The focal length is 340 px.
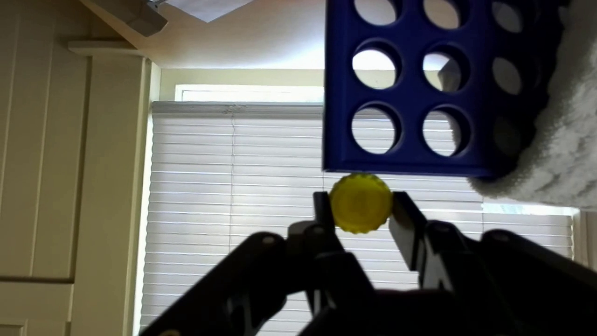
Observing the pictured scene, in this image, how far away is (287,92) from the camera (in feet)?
2.522

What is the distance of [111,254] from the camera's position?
28.19 inches

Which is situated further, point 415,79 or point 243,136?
point 243,136

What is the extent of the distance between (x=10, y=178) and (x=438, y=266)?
3.030 feet

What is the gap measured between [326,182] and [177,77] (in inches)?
16.36

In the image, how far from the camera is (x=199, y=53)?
63.3 cm

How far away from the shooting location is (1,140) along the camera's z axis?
2.453 feet

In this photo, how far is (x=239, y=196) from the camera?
28.91 inches

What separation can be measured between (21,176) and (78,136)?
0.150m

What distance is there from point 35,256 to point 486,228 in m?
0.950

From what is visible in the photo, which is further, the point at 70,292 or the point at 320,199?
the point at 70,292

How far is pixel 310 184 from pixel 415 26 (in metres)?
0.573

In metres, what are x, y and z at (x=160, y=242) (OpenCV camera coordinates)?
(-0.298, 0.155, 0.729)

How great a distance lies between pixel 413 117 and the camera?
0.168 meters

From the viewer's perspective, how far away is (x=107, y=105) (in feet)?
2.432

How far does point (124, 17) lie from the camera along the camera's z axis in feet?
1.326

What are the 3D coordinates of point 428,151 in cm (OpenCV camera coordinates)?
(6.3, -0.9, 16.7)

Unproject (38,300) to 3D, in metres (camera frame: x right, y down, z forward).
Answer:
(-0.547, 0.273, 0.715)

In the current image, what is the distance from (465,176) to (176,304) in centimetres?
14.3

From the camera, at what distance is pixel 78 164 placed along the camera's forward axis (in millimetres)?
736

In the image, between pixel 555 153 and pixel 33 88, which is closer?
pixel 555 153
